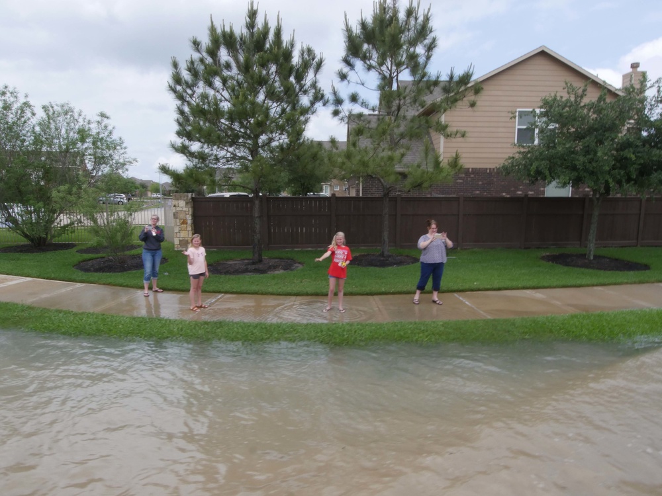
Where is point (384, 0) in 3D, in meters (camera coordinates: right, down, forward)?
(1.30, -6.04, 10.90)

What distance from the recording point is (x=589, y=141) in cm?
1037

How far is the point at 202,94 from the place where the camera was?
33.1ft

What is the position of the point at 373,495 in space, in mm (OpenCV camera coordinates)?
(294, 1728, 3129)

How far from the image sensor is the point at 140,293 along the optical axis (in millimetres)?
8922

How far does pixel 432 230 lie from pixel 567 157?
515 cm

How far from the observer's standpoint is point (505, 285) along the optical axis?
359 inches

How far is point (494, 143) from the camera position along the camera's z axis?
15.6 metres

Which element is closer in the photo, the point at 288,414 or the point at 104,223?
the point at 288,414

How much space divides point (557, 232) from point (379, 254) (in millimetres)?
6230

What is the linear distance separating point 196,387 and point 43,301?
5.28 meters

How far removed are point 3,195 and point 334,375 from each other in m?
14.1

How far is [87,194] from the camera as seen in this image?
11.8 metres

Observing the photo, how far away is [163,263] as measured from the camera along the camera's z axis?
1180cm

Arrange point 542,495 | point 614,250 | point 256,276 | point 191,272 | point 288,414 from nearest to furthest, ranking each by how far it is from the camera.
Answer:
point 542,495, point 288,414, point 191,272, point 256,276, point 614,250

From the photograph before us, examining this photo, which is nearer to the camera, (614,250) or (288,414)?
(288,414)

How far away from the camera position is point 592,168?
10258 millimetres

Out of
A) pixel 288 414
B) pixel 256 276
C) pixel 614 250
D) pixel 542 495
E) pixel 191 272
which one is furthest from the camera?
pixel 614 250

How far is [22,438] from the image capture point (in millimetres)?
3826

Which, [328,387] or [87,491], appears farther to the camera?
[328,387]

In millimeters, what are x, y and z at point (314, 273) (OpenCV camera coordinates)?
(-378, 593, 10422)

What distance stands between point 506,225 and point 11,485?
45.4 feet

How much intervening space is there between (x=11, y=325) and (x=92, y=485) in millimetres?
4828
